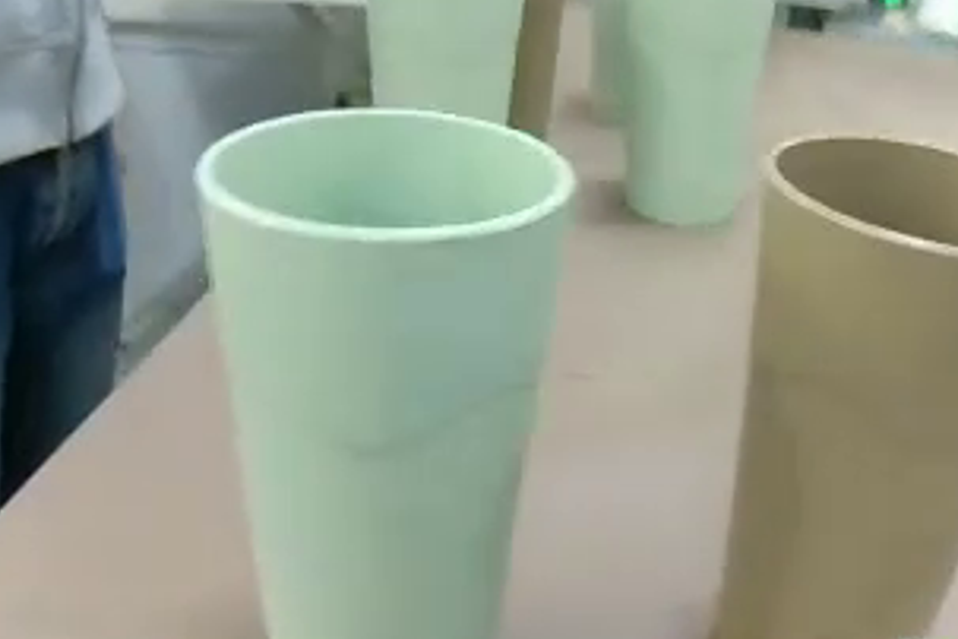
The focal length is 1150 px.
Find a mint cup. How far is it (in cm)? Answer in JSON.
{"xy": [380, 238], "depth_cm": 23.3}
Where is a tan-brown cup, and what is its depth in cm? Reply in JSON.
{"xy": [915, 267], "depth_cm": 24.8}
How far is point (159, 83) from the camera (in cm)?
229.2
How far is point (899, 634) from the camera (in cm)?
30.9
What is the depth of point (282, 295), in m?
0.244
